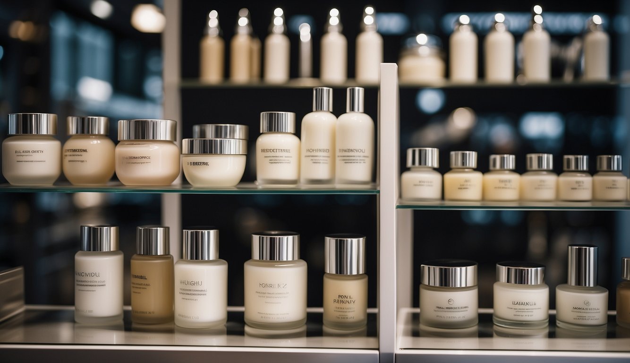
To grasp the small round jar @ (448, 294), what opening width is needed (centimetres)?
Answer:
Somewhere near 7.4 centimetres.
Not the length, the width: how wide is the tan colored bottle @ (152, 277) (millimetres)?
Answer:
Best guess: 54 millimetres.
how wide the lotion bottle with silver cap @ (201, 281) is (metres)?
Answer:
0.063 metres
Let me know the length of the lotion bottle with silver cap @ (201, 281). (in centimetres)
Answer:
12.7 centimetres, roughly.
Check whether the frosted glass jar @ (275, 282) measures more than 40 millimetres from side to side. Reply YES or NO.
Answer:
YES
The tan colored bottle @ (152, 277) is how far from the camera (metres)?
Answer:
Approximately 1.092 metres.
